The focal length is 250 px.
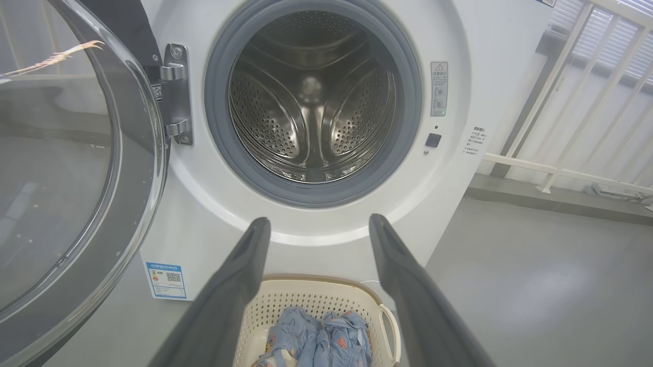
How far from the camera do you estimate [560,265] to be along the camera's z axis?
91.0 centimetres

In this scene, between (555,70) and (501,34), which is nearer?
(501,34)

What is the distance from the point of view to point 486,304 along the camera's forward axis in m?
0.707

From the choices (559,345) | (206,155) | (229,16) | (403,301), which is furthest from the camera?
(559,345)

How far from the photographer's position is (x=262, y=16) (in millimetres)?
311

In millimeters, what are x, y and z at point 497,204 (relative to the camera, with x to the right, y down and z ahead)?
(869, 135, 1256)

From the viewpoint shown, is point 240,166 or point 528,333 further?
point 528,333

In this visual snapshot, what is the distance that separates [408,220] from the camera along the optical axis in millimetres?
470

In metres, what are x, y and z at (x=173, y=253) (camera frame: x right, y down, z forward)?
(-0.287, 0.142, 0.468)

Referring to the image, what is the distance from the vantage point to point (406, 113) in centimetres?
38.6

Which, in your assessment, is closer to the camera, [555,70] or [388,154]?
[388,154]

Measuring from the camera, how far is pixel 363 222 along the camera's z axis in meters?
0.487

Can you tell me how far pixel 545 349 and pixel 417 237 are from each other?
1.656 feet

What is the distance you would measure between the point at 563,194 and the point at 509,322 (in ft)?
3.713

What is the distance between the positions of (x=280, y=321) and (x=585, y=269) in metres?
1.164

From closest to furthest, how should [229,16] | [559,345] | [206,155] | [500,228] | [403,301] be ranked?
1. [403,301]
2. [229,16]
3. [206,155]
4. [559,345]
5. [500,228]

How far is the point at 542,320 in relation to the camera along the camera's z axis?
0.682 meters

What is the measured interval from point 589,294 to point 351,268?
90.6 centimetres

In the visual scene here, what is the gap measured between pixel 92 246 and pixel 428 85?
1.417 ft

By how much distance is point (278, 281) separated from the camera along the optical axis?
1.663ft

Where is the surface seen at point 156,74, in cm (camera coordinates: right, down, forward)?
(-20.4, -12.6, 29.7)

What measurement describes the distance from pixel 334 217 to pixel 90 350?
520mm

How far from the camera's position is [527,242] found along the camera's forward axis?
39.53 inches
